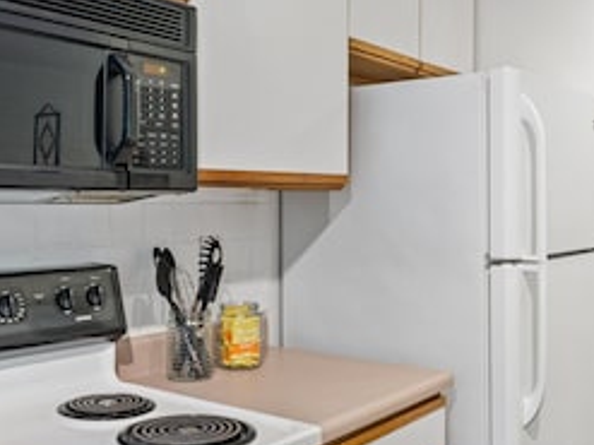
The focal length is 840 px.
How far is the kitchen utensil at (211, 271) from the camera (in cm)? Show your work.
Edges: (211, 235), (203, 318)
True size ~ 21.4 cm
Size in the image = sqrt((211 - 203)**2 + (318 - 235)**2) = 83 px
Depth = focal length * true size / size in the image = 840 * 21.4 / 83 = 216.6 cm
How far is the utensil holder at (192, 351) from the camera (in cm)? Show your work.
Edges: (191, 321), (191, 381)
True size ~ 14.8 cm
Size in the image = 381 - 321 = 60 px
Depth = focal length * true size / size in the image = 840 * 14.8 / 60 = 207.2 cm
